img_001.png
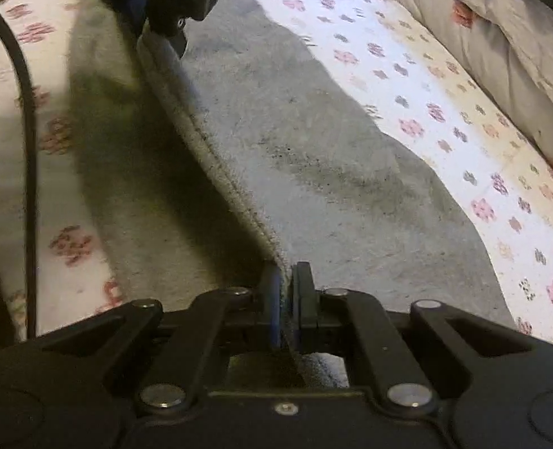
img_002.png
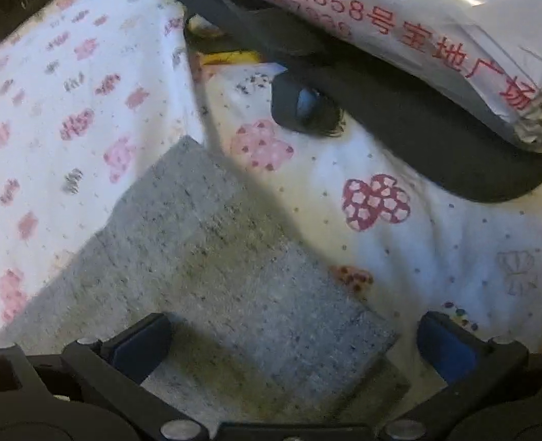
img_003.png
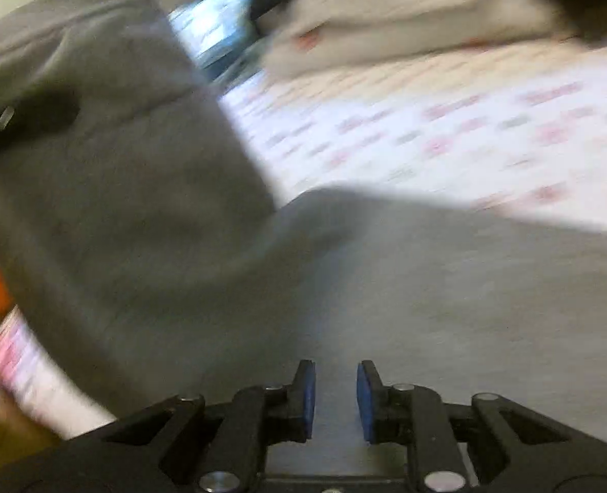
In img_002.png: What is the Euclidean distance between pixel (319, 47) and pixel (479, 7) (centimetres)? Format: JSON {"result_cm": 8.7}
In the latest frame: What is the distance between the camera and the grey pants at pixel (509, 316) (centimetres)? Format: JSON {"result_cm": 17.6}
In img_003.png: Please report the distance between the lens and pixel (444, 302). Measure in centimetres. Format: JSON {"result_cm": 20.1}
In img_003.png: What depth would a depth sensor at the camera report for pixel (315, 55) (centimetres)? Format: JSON {"result_cm": 61.1}
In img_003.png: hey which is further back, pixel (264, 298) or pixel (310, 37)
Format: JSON {"result": "pixel (310, 37)"}
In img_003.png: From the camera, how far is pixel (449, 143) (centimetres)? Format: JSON {"result_cm": 32.1}
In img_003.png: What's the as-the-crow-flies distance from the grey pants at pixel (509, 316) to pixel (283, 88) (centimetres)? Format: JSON {"result_cm": 58.3}
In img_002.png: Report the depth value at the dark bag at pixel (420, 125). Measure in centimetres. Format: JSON {"result_cm": 15.2}
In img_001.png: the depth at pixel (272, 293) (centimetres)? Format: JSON {"result_cm": 10.6}
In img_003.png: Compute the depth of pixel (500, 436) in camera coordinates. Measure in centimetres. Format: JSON {"result_cm": 6.2}
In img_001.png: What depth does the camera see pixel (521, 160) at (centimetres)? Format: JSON {"result_cm": 47.6}
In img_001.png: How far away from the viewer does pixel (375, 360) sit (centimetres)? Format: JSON {"result_cm": 6.8}
